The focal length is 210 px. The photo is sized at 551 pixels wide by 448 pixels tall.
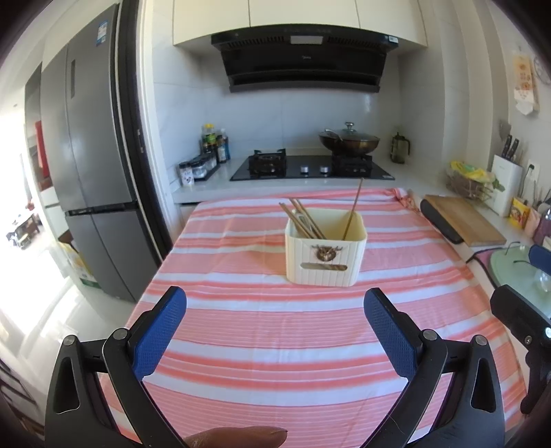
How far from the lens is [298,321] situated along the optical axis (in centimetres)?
37.0

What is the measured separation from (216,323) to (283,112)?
1.192 meters

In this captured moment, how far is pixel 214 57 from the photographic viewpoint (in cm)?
97.3

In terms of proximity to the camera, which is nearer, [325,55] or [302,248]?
[302,248]

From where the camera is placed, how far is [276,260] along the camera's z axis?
52.6cm

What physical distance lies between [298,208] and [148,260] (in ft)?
2.979

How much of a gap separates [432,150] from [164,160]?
49.68 inches

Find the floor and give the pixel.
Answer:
[41,310]

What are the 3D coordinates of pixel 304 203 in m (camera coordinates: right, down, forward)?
(0.112, -0.090, 0.759)

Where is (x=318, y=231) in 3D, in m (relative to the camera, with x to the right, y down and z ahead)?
(0.101, 0.008, 0.474)

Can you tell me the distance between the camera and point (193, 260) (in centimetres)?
53.9

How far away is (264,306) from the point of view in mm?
405

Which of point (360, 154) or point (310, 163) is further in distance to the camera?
point (310, 163)

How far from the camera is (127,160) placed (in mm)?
699

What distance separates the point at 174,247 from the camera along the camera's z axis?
600mm

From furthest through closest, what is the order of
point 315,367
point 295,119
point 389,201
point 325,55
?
point 295,119 > point 325,55 > point 389,201 > point 315,367

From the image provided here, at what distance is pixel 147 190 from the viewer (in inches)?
30.04

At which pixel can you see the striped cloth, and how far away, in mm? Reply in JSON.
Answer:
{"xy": [276, 327], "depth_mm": 361}

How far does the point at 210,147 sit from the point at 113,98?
64.8cm

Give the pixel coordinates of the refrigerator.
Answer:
[93, 165]
